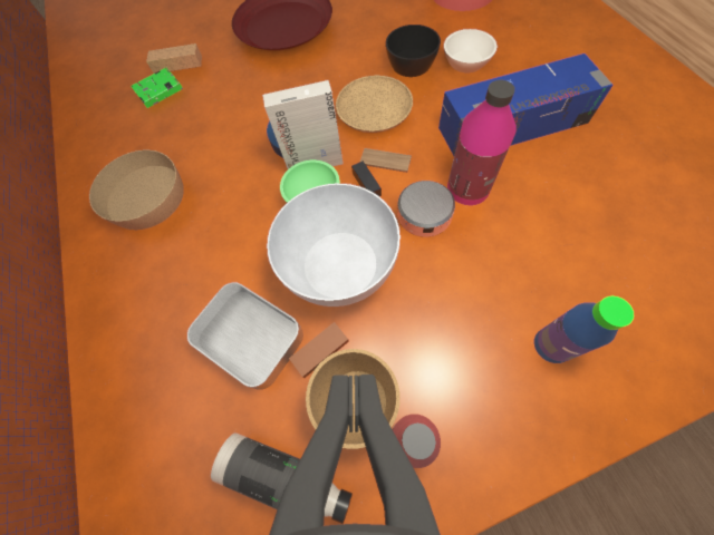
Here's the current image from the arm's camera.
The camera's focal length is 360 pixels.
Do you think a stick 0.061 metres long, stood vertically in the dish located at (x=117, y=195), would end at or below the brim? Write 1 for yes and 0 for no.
0

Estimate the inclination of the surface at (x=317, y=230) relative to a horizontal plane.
55 deg

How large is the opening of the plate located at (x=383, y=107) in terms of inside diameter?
0.133 metres

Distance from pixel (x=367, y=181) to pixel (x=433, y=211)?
0.120 metres

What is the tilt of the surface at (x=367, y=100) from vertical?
90 deg

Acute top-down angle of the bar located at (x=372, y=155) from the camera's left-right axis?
15 deg

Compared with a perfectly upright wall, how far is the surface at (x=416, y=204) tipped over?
90 deg

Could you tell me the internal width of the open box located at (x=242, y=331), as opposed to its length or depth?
0.098 metres

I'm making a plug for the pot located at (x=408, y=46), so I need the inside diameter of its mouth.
0.095 metres

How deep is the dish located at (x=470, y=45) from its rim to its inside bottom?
0.030 metres

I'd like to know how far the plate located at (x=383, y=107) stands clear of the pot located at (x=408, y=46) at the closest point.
0.025 metres

